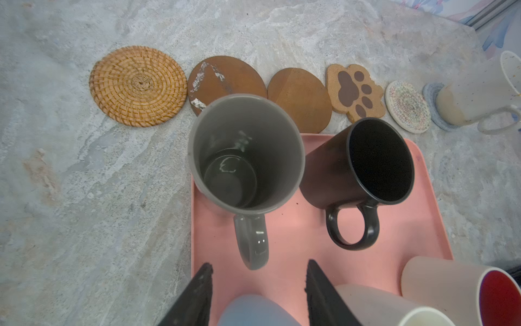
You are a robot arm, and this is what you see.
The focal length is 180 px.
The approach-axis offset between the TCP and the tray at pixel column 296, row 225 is 118 millimetres.
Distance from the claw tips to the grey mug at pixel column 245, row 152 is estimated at 141 millimetres.
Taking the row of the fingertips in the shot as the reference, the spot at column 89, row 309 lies below it.
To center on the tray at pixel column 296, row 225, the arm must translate right.
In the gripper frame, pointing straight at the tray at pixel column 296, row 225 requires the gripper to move down.
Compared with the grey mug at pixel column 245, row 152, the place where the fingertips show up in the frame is lower.
